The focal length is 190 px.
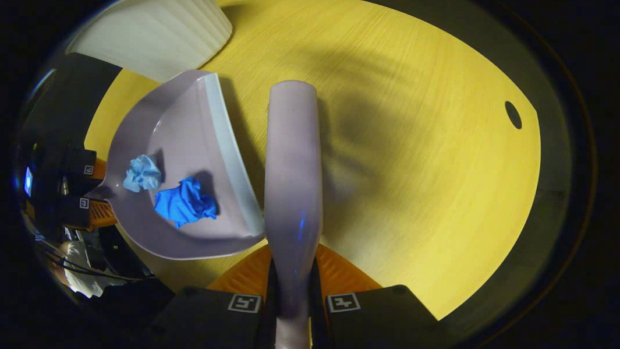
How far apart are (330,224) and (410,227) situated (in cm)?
7.8

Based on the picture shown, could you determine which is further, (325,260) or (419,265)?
(419,265)

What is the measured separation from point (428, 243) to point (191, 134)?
0.928 ft

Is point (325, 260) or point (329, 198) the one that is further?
point (329, 198)

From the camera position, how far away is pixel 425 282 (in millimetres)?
149

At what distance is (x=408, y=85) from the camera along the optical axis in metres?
0.144

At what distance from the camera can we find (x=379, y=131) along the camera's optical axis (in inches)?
5.94

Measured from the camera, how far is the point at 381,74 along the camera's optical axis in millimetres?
146

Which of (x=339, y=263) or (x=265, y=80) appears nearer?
(x=339, y=263)

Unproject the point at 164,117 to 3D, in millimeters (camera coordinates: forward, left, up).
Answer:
(170, 180, 83)

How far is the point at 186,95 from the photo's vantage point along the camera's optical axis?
0.530 feet

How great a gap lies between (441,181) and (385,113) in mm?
90

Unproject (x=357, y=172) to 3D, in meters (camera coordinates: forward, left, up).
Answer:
(0.155, -0.040, 0.002)

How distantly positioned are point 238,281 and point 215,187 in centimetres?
11.7

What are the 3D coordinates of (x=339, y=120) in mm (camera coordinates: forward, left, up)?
(154, -27, 52)

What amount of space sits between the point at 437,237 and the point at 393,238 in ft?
0.175

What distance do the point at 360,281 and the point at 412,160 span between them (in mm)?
120

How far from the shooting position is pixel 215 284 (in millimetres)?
74

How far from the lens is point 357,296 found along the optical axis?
2.60 inches

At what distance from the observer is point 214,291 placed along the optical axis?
6.3 cm

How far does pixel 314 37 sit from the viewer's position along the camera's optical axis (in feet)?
0.501
